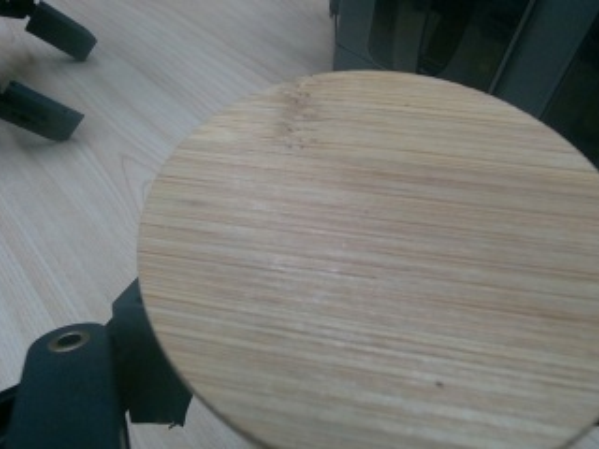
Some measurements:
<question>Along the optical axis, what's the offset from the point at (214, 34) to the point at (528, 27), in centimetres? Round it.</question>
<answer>around -18 cm</answer>
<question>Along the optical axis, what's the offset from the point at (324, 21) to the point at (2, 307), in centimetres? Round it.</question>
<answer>around -18 cm</answer>
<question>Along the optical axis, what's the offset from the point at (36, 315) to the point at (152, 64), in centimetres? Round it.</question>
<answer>around 13 cm</answer>
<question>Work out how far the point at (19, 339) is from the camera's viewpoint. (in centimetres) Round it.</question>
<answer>around 18 cm</answer>
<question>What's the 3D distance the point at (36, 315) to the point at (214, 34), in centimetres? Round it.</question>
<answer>around 26 cm</answer>
